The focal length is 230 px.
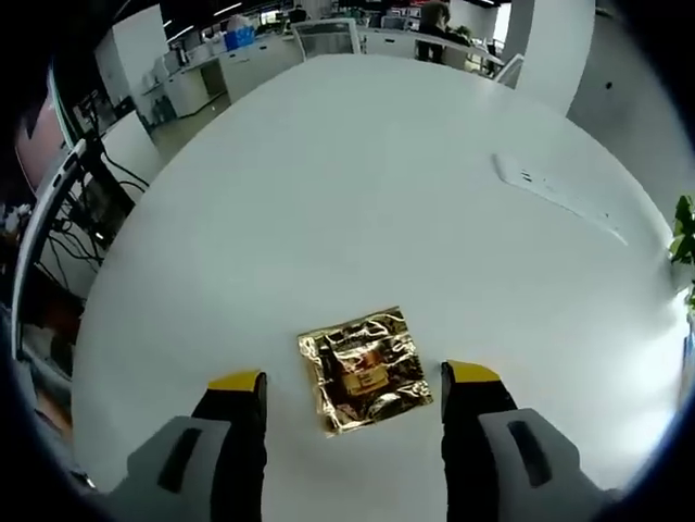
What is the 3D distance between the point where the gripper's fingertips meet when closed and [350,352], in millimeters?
7

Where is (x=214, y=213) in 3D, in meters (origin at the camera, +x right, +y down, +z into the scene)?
(-0.133, -0.045, 0.190)

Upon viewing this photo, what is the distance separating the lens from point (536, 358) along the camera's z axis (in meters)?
0.12

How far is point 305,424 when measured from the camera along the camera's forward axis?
0.11 metres

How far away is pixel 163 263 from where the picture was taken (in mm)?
166

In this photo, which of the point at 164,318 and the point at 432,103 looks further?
the point at 432,103

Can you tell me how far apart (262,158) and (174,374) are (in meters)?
0.23

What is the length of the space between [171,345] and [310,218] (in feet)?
0.52

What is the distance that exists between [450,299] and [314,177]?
6.21 inches

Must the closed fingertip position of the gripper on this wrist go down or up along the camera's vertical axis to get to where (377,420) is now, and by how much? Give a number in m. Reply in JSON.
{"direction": "down", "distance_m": 0.042}

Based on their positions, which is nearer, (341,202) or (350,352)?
(350,352)

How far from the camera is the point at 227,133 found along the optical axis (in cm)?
27.4

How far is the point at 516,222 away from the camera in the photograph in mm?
175

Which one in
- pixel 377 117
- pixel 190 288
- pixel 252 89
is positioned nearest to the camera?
pixel 190 288

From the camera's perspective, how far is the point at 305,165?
0.705 feet

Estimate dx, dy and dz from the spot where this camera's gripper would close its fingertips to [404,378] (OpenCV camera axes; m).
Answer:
(0.034, 0.020, -0.004)

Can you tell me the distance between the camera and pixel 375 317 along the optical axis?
0.14 meters

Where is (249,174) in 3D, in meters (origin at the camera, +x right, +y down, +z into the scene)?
(-0.109, -0.091, 0.215)

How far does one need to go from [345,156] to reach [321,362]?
19.3cm

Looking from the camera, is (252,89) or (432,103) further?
(252,89)

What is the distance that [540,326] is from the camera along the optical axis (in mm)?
127

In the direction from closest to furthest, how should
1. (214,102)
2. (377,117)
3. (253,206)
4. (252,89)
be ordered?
(253,206)
(377,117)
(252,89)
(214,102)

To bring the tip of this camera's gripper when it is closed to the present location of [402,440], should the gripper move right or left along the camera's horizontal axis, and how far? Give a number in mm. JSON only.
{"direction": "right", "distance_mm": 32}

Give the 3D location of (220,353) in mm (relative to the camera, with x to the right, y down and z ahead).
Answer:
(-90, 64, 129)

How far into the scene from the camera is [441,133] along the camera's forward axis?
24.6 cm

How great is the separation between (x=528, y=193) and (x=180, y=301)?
362 mm

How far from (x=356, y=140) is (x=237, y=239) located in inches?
6.55
